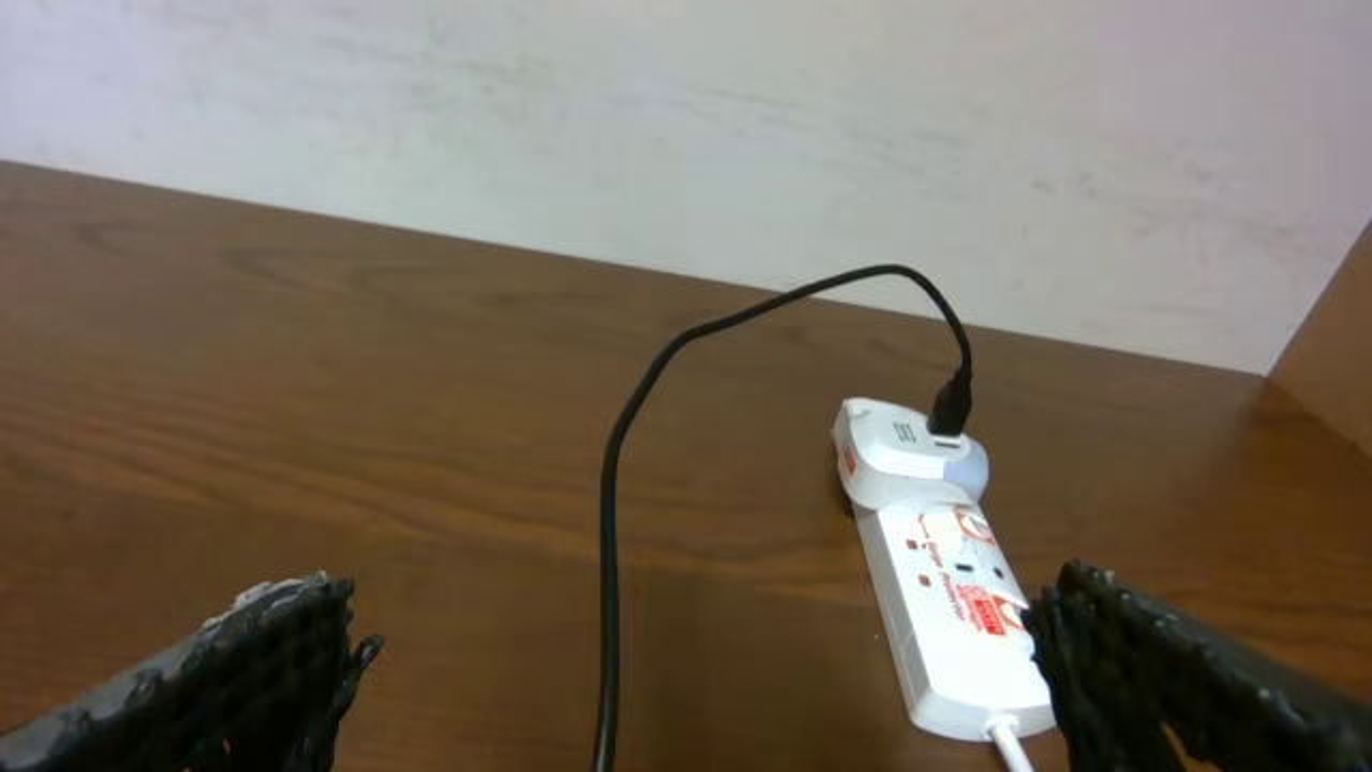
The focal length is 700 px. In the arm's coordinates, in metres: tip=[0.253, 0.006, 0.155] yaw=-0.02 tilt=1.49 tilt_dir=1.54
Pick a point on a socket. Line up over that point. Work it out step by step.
Socket: pixel (959, 612)
Spot straight below the gripper: below the picture
Error right in the picture ≈ 0.138 m
Error up in the picture ≈ 0.143 m
Picture right, in the arm's axes = (cos(yaw), sin(yaw)) = (cos(-0.02), sin(-0.02)) = (1.000, -0.020)
Picture up, in the arm's axes = (-sin(yaw), cos(yaw)) = (0.020, 1.000)
Move = error right × picture right + error up × picture up = 0.138 × (1.000, -0.020) + 0.143 × (0.020, 1.000) = (0.141, 0.140) m
Target = tip + move = (0.253, 0.006) + (0.141, 0.140) = (0.394, 0.146) m
Distance to move = √(0.141² + 0.140²) = 0.199 m
Lined up before the move (within 0.02 m)? 0.199 ≥ 0.02, so no
